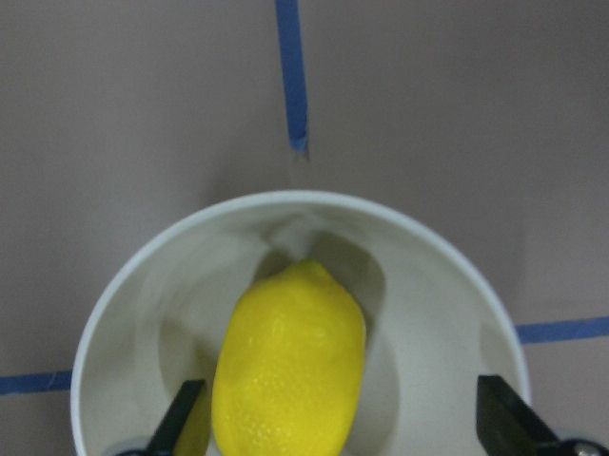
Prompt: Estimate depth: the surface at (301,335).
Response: 15.6 cm.

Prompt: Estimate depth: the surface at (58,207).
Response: 21.2 cm.

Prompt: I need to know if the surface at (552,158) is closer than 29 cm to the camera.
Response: Yes.

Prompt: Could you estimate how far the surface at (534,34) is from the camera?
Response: 19.2 cm.

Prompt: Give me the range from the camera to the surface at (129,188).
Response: 20.9 cm.

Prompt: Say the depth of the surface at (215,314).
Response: 21.6 cm.

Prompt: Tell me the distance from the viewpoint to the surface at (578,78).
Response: 19.4 cm.

